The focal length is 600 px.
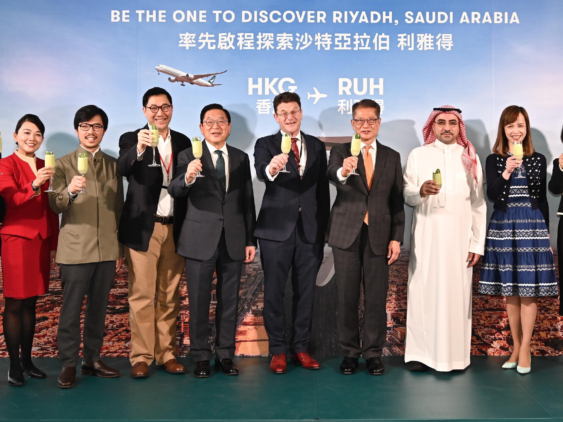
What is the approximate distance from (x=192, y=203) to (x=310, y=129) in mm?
1145

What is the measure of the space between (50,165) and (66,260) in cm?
64

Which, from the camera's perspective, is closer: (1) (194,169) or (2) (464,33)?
(1) (194,169)

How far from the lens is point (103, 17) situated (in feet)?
14.8

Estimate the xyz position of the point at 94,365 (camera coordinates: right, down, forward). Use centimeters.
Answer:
(-121, 100, 405)

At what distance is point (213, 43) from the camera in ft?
14.8

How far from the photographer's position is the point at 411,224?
178 inches

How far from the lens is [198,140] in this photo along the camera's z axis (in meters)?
3.40

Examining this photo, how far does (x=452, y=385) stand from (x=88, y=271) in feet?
7.73

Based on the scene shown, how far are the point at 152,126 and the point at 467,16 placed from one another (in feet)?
8.33

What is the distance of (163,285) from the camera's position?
4.09 meters

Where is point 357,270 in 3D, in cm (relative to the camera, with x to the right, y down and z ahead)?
(51, 39, 400)

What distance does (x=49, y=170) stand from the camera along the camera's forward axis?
3496mm

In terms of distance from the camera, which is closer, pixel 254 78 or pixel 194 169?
pixel 194 169

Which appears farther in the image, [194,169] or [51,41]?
[51,41]

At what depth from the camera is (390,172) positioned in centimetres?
397

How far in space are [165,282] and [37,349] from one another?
1.29m

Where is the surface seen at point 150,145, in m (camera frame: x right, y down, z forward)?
(-0.77, -0.39, 3.60)

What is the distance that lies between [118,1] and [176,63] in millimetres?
635

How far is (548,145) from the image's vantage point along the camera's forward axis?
4.45m

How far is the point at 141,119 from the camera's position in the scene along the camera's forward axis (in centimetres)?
453
